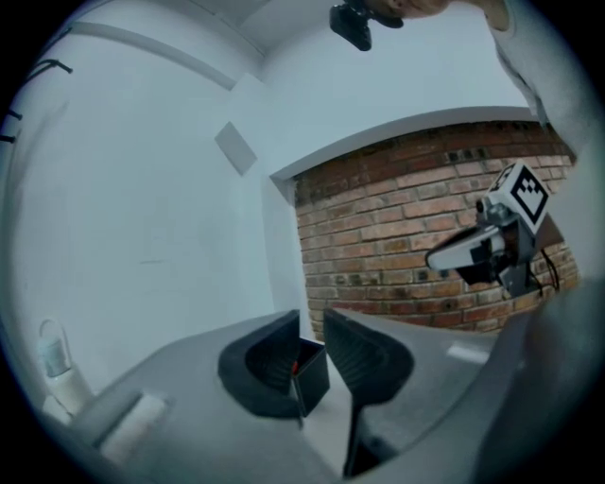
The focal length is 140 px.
Operator: the spot at pixel (277, 175) vs the holder at pixel (309, 370), which is further away
Robot: The spot at pixel (277, 175).
Operator: Please report the distance between the lens and the spot at pixel (305, 282). No need to be exact.
Robot: Approx. 0.66 m.
Operator: How far off is the spot at pixel (209, 192) from whoever took this picture? No need to be exact.
Robot: Approx. 0.50 m.
Operator: Depth-wise, which is further back, the spot at pixel (369, 168) or the spot at pixel (311, 205)?
Robot: The spot at pixel (311, 205).
Operator: Length of the straight line joining the spot at pixel (311, 205) and the holder at pixel (309, 370)? No need to be exact.
Robot: Approx. 0.60 m.
Operator: For this image, determine the depth of the spot at pixel (236, 163). No need to be exact.
Robot: Approx. 0.59 m.
Operator: Next, the distance between the spot at pixel (236, 163) and the spot at pixel (278, 247). No need to be exact.
Robot: Approx. 0.45 m.
Operator: The spot at pixel (369, 168) from the spot at pixel (277, 175), distance? No need to be exact.
Robot: Approx. 0.39 m.
